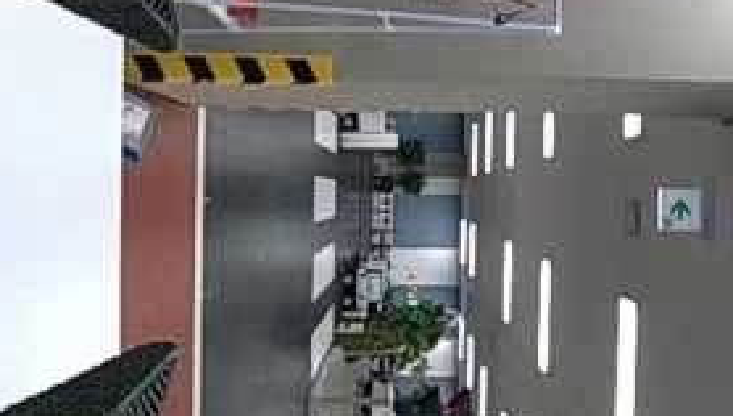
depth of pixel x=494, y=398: 9.18 m
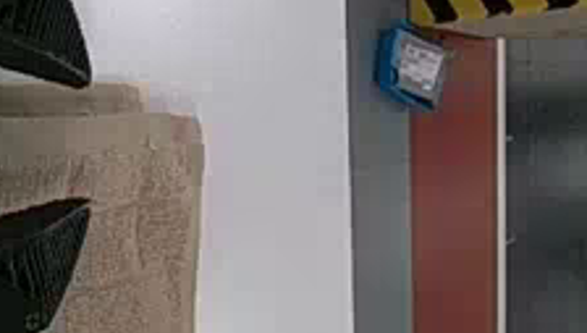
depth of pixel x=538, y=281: 3.23 m
